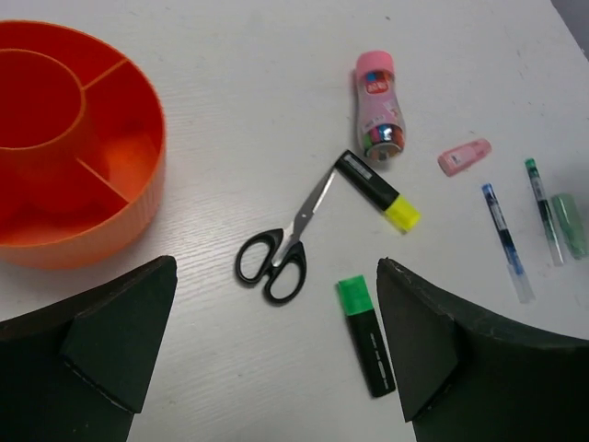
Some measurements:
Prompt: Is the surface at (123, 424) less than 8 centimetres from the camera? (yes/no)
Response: No.

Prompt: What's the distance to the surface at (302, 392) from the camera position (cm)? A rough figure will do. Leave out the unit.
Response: 30

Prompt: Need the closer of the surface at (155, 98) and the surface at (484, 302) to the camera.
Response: surface at (155, 98)

